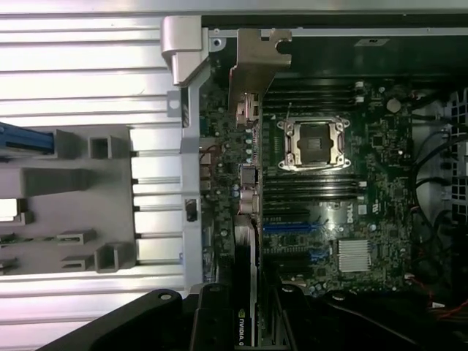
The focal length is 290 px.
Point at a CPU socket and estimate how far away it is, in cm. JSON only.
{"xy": [314, 139], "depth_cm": 40.0}
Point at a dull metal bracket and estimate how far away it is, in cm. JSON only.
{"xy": [259, 58], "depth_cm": 12.0}
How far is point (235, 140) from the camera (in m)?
0.399
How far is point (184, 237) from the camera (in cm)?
25.2
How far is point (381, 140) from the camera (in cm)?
40.3
